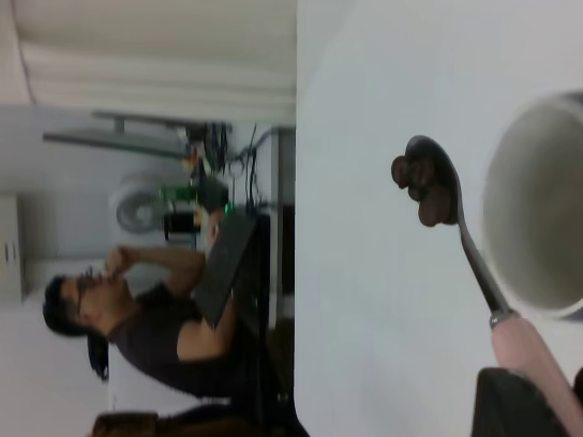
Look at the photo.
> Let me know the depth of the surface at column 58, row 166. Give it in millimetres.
2495
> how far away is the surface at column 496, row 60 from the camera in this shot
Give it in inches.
16.2
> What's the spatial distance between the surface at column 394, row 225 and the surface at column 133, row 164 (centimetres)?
212.6
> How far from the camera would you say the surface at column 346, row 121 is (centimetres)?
67.0
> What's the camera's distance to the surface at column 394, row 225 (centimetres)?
56.1
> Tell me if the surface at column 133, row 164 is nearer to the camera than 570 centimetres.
Yep
